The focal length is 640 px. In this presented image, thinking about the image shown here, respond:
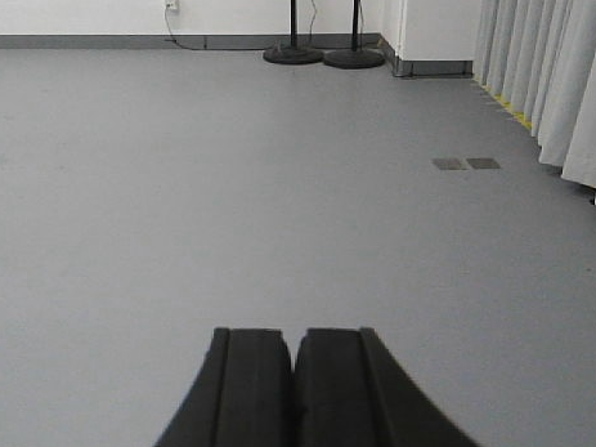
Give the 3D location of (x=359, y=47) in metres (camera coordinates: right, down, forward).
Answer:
(0.409, -1.176, 4.232)

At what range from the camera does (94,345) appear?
154.7 centimetres

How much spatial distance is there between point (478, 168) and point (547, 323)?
0.994 metres

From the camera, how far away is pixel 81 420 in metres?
1.334

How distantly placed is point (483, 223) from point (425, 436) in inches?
82.10

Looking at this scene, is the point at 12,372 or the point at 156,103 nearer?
the point at 12,372

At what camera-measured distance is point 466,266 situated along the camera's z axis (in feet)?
6.126

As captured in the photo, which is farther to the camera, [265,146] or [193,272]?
[265,146]

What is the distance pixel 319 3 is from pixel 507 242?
105.67 inches

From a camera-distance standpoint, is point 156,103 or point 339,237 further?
point 156,103

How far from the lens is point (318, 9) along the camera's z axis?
13.708 ft

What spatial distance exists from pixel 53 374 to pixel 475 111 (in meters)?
2.349

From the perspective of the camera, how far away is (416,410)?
105 mm

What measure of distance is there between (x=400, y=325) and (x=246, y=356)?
153.9 cm

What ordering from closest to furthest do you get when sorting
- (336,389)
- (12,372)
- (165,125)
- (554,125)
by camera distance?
(336,389) → (12,372) → (554,125) → (165,125)

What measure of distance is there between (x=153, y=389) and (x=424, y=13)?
9.127 ft

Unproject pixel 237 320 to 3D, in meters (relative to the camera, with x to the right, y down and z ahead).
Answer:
(-0.153, 0.243, 1.621)

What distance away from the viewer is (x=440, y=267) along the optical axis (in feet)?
6.104

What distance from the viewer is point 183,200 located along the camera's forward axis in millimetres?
2255

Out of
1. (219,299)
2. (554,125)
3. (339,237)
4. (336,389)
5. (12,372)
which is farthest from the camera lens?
(554,125)

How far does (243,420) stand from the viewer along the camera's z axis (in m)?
0.104

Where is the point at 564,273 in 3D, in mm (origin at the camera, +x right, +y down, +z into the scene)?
(751, 141, 1829)

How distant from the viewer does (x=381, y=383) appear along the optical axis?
11.1cm
